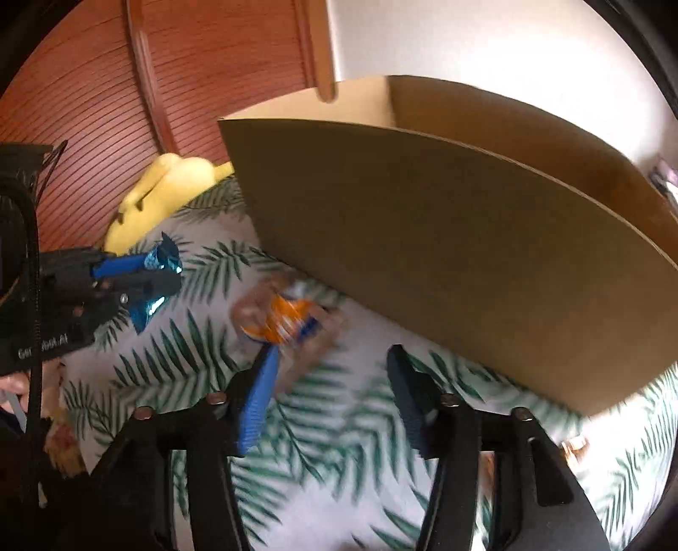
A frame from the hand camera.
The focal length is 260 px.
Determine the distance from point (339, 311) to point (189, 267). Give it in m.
About 0.152m.
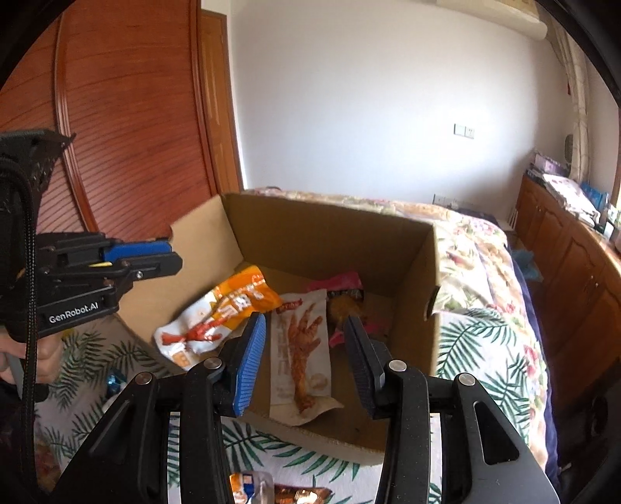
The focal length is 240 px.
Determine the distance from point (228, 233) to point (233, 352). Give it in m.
About 0.302m.
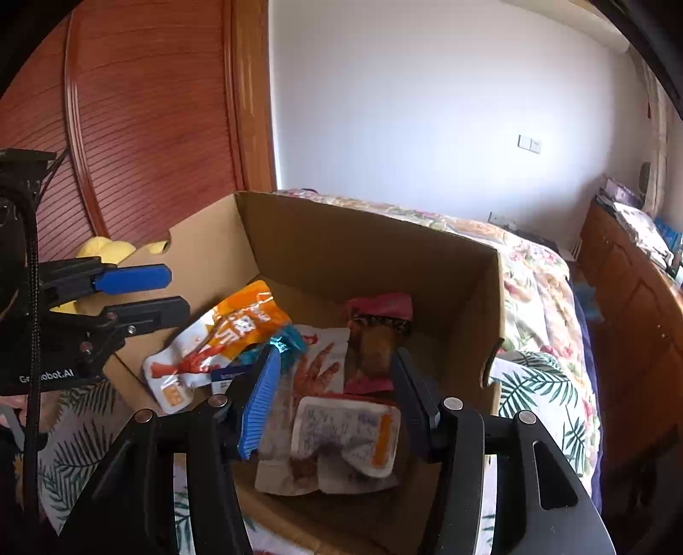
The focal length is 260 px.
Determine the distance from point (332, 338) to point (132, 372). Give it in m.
About 0.213m.
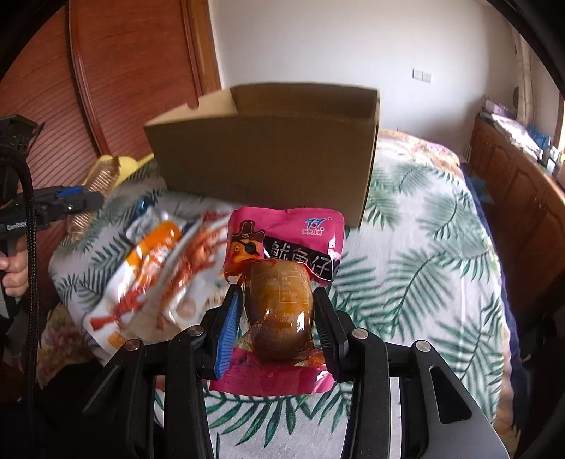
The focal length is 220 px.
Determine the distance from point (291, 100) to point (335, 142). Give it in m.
About 0.260m.
